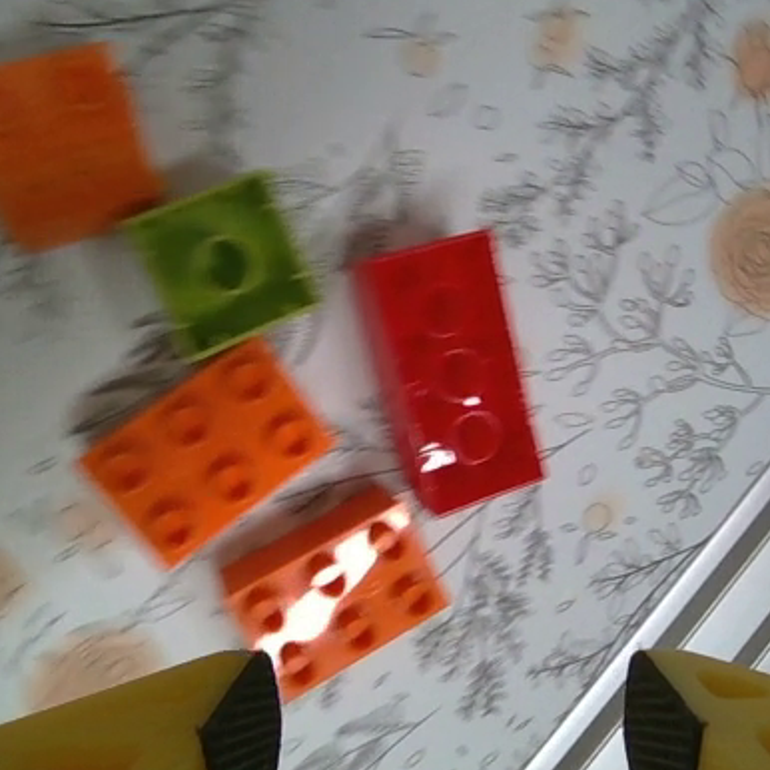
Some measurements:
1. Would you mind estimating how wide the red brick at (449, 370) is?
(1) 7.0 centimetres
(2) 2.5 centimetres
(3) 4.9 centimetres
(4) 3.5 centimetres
4
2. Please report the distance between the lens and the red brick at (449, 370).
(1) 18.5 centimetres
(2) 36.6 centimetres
1
